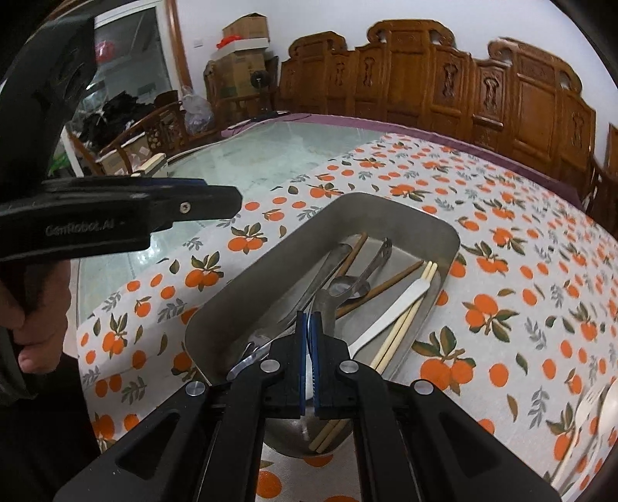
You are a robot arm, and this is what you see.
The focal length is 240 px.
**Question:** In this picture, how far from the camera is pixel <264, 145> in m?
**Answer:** Around 0.597 metres

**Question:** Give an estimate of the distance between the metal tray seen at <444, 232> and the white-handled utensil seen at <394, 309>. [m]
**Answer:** Around 0.081 metres

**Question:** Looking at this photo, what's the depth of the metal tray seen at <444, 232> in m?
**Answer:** Around 0.182 metres

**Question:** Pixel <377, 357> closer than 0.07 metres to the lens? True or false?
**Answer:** False

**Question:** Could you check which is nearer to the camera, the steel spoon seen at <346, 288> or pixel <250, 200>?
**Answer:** The steel spoon seen at <346, 288>

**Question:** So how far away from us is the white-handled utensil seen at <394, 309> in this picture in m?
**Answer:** Around 0.179 metres

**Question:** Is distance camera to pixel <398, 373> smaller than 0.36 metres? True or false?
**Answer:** True

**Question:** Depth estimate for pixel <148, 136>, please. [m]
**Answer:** Around 0.829 metres

